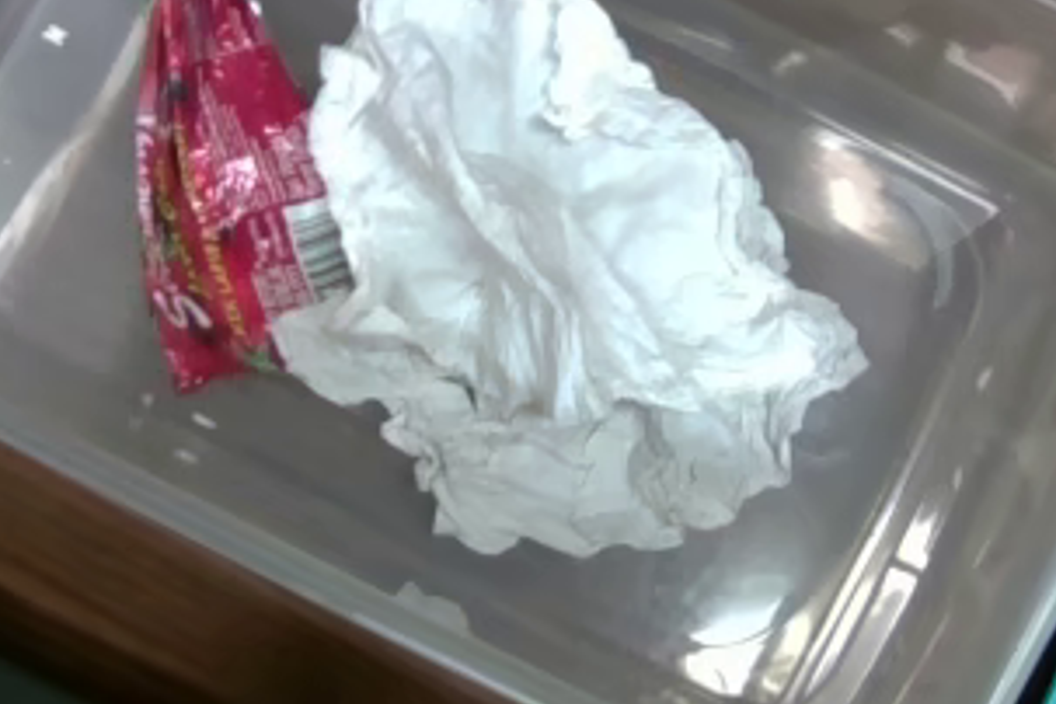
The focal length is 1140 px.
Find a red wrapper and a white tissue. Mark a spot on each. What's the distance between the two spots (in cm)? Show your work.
Red wrapper: at (242, 238), depth: about 29.7 cm
White tissue: at (590, 350), depth: about 28.8 cm
Gap in the image plane: about 9.6 cm
Depth gap = 29.7 - 28.8 = 0.9 cm
Total distance = sqrt(gap in the image plane^2 + depth gap^2) = sqrt(9.6^2 + 0.9^2) = 9.6 cm
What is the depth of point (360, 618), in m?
0.304
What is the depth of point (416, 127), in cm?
29.9
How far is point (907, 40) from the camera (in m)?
0.302
